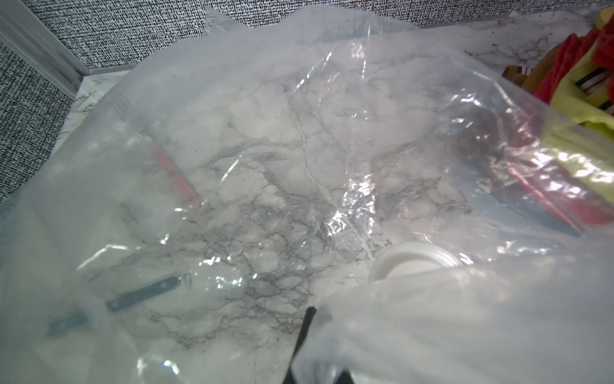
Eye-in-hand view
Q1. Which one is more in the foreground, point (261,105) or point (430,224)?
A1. point (430,224)

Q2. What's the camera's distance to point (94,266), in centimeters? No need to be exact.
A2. 22 cm

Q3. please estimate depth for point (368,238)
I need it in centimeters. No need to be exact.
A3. 23 cm

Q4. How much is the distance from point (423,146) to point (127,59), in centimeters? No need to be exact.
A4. 51 cm

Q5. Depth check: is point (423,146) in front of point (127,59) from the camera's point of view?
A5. yes

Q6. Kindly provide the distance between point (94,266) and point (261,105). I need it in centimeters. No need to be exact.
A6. 26 cm

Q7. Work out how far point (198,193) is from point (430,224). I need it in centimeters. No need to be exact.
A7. 27 cm

